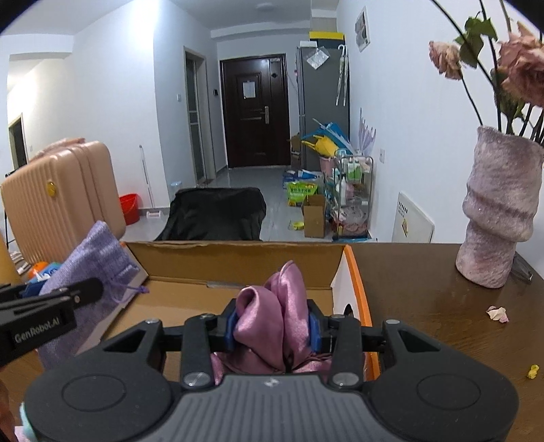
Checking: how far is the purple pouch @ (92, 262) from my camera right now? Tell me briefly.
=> The z-distance from the camera to the purple pouch @ (92, 262) is 17cm.
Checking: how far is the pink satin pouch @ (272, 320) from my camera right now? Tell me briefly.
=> The z-distance from the camera to the pink satin pouch @ (272, 320) is 11cm.
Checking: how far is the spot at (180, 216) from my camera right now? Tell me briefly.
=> The z-distance from the camera to the spot at (180, 216) is 121cm.
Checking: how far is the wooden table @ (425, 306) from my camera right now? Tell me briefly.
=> The z-distance from the camera to the wooden table @ (425, 306) is 29cm.
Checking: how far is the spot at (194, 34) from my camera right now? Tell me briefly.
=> The z-distance from the camera to the spot at (194, 34) is 262cm.
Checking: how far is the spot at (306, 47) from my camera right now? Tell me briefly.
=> The z-distance from the camera to the spot at (306, 47) is 211cm.
